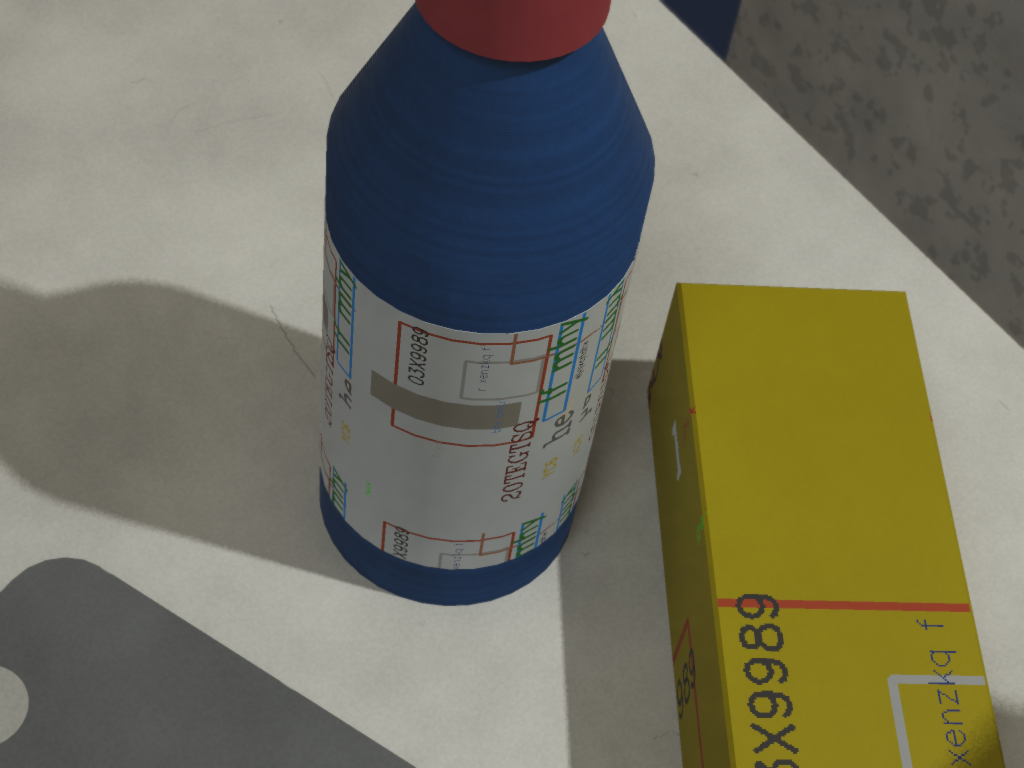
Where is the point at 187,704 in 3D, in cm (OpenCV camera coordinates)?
(-6.3, 6.2, 34.5)

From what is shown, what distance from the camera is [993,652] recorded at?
0.370m

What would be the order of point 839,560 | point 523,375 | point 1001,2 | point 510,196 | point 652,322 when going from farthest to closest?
1. point 1001,2
2. point 652,322
3. point 839,560
4. point 523,375
5. point 510,196

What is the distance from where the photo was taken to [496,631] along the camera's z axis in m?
0.361

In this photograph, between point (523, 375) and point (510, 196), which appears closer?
point (510, 196)

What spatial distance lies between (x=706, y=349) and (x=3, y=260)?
0.164m

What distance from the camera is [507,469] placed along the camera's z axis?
325 millimetres

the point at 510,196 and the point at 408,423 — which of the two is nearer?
the point at 510,196

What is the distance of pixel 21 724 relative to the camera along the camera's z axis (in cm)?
33.9

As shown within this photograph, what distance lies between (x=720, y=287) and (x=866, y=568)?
0.070 meters

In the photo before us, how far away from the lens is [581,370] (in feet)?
1.022

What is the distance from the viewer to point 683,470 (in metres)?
0.355

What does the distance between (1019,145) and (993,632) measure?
0.351 meters

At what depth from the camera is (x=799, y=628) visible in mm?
322

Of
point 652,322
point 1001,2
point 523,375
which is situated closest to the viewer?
point 523,375

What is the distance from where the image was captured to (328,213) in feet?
0.978

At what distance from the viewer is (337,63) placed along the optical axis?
0.454 metres

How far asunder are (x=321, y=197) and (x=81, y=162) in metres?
0.058

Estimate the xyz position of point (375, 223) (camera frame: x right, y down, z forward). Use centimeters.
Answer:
(-2.2, -2.5, 28.1)

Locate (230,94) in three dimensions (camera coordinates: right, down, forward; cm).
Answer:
(-7.0, -7.2, 44.4)

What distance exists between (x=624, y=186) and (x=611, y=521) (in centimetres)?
11.4

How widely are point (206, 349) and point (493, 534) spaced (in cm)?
9.1
